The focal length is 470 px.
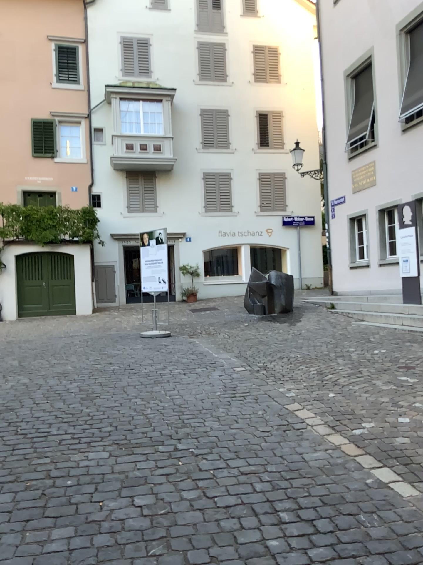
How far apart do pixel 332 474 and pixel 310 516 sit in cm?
56

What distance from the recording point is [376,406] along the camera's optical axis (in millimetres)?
4293

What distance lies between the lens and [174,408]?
4.61 metres

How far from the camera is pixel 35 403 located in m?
4.94

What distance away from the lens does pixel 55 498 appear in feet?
9.26

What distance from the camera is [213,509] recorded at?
8.66 feet

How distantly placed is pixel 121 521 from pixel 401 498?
5.28 feet

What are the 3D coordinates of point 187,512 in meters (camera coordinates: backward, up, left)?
(-2.62, -1.32, 0.13)

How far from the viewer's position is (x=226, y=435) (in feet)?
12.6

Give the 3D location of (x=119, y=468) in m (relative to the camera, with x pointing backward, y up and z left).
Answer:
(-3.22, -1.32, 0.63)

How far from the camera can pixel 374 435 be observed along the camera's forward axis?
367 cm

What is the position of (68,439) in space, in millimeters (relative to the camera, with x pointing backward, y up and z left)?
(-3791, -1319, 1154)

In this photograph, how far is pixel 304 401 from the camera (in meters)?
4.60

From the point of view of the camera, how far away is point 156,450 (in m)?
3.52
